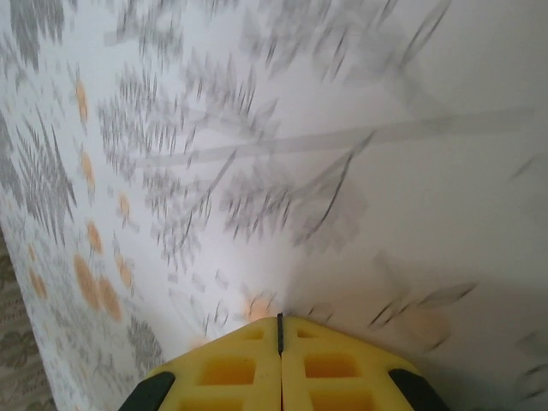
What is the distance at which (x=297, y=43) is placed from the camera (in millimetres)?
70

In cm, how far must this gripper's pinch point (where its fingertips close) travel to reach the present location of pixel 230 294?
2.4

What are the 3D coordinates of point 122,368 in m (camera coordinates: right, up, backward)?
(-0.103, -0.109, -0.221)

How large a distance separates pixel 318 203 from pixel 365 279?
0.064ft

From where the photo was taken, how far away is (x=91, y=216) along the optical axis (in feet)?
0.616

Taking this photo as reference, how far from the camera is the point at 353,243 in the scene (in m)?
0.073

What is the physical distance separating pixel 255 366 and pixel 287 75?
62 millimetres

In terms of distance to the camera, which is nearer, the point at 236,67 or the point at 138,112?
the point at 236,67

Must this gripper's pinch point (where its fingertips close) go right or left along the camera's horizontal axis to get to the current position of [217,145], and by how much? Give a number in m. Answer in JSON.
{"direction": "left", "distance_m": 0.018}

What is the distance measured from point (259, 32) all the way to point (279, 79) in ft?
0.039

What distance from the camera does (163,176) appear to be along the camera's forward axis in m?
0.121

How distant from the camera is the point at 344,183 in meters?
0.070

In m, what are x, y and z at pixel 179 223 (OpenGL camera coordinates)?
(-0.035, -0.007, -0.122)

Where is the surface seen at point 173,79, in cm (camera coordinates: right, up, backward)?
(-3.2, 3.9, -10.3)

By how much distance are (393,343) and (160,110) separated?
0.098 meters

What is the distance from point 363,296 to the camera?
0.243 ft

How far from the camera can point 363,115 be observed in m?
0.064

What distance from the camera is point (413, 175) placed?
0.060m

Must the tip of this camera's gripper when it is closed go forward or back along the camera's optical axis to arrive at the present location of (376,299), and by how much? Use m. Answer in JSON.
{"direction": "back", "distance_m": 0.021}

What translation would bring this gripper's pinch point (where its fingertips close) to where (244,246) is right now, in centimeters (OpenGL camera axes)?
(-1.1, 2.4, -0.6)

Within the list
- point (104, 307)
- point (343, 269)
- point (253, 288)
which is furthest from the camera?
point (104, 307)

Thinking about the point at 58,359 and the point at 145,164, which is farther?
the point at 58,359

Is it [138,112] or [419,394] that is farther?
[138,112]

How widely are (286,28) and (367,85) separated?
0.023m

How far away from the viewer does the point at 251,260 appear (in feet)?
0.323

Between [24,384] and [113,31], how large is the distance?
712mm

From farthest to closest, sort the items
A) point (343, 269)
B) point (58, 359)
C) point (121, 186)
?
point (58, 359) → point (121, 186) → point (343, 269)
